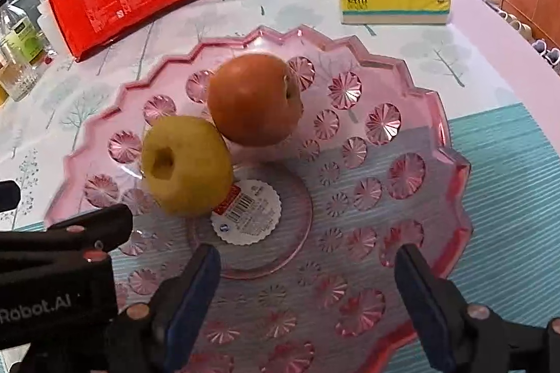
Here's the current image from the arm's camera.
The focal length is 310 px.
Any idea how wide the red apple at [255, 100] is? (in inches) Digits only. 2.5
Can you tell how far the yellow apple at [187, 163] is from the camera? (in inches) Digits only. 6.9
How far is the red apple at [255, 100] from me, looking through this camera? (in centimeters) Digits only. 19.1
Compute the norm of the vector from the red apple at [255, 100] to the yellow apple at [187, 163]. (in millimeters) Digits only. 58
